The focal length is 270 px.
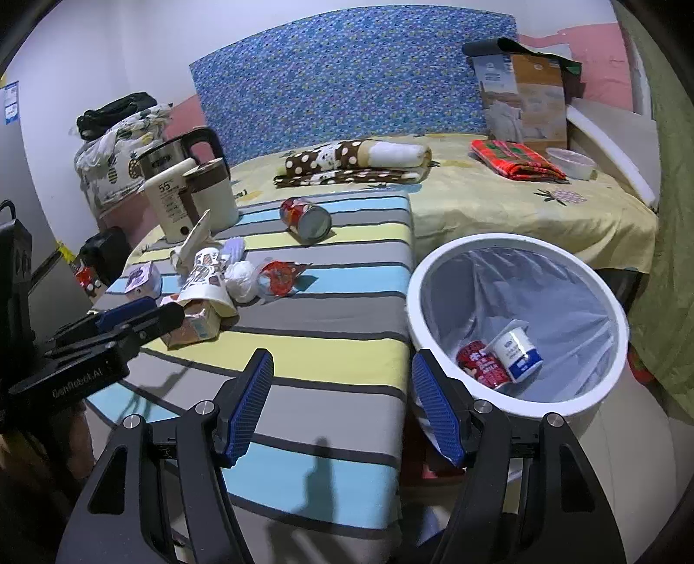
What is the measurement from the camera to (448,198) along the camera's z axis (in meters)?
0.578

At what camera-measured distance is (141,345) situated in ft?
0.410

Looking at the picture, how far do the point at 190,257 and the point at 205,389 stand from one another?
17.6cm

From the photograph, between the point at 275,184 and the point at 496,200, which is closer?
the point at 496,200

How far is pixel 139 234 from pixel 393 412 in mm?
1424

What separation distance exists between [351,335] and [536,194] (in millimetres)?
672

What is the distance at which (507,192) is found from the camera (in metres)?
0.565

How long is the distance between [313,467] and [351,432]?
0.115 feet

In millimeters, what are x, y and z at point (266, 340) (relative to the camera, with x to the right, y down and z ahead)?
(-67, 49, 238)

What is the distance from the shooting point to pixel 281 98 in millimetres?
1201

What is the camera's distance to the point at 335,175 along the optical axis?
31.41 inches

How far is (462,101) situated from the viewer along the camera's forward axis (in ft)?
3.502

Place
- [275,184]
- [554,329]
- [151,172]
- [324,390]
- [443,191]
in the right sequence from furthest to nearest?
[275,184], [443,191], [151,172], [554,329], [324,390]

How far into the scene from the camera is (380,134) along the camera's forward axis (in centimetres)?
128.3

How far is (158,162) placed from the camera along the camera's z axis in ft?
1.321

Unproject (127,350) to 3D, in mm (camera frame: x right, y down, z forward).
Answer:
(-114, 34, 108)

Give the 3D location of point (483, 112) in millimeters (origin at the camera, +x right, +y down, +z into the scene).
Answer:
(777, -944, 1047)

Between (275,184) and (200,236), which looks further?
(275,184)

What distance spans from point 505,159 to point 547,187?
0.577 feet

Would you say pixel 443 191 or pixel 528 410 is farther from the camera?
pixel 443 191

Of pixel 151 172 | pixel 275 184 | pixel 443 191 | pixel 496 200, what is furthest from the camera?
pixel 275 184

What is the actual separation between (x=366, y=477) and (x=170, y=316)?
0.163 m

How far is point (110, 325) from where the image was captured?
153 mm
